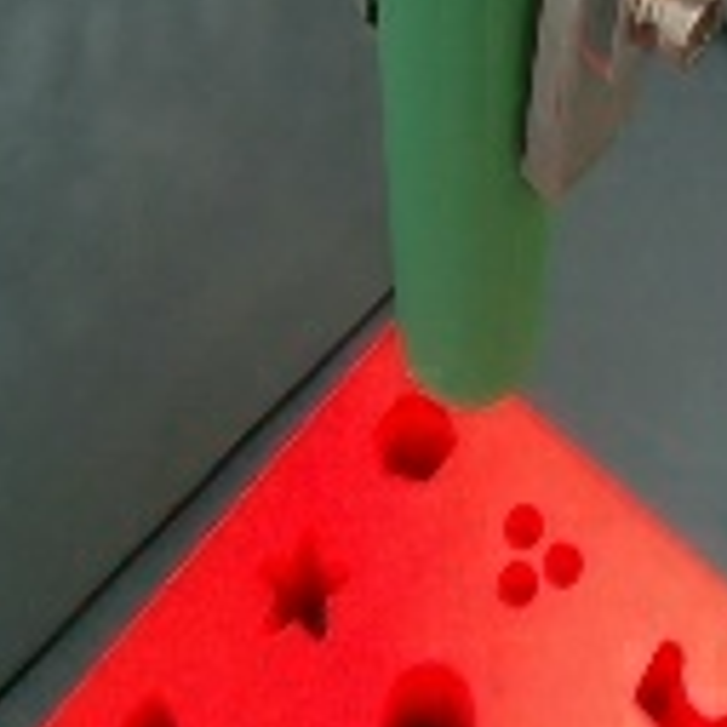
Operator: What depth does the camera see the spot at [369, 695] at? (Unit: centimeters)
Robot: 35.3 centimeters
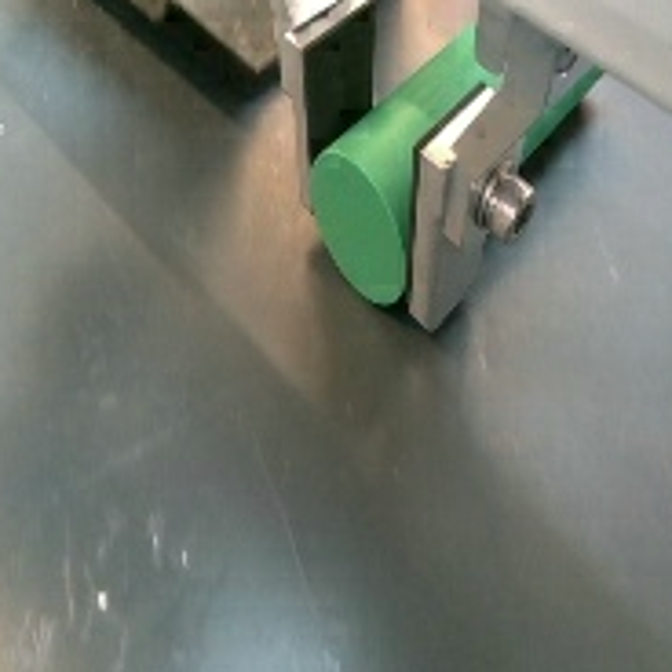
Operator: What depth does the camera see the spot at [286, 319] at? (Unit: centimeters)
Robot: 14.9 centimeters
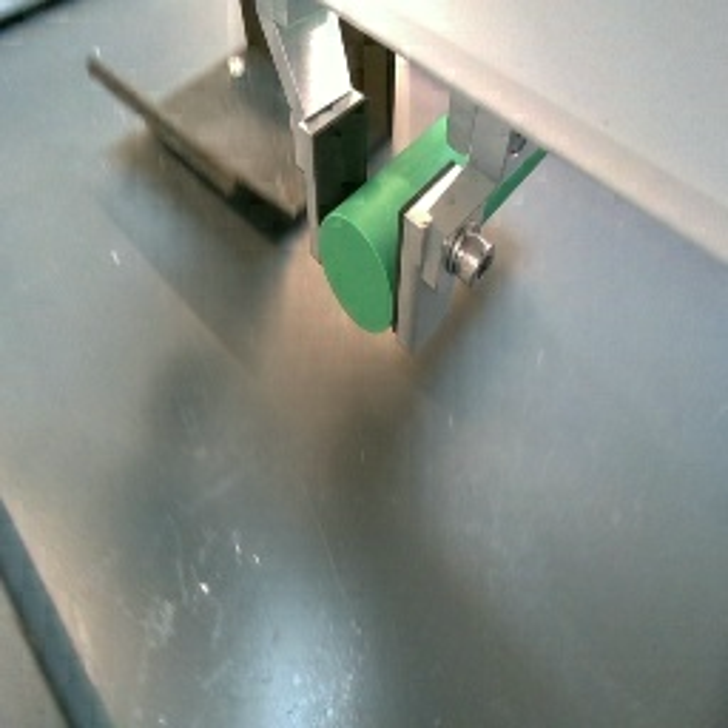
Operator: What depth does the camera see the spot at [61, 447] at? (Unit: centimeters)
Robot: 16.5 centimeters
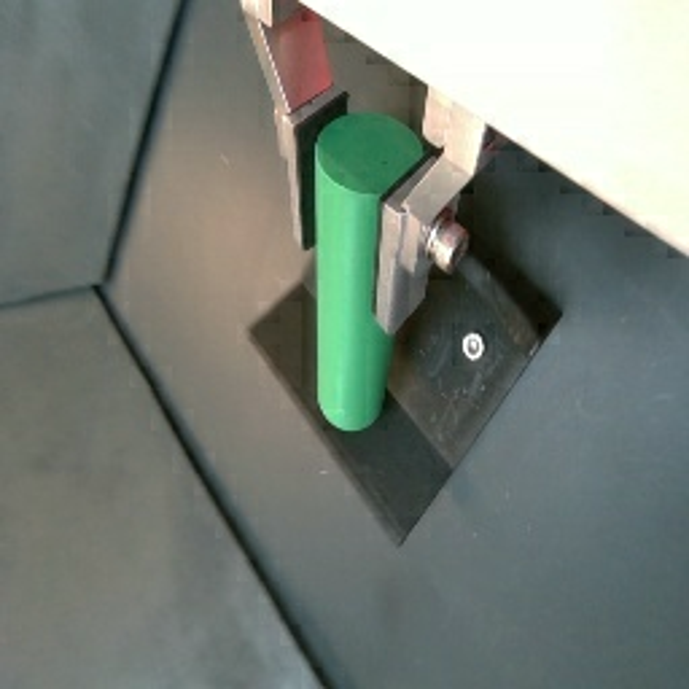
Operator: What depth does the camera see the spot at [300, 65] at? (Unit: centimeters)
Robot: 12.4 centimeters
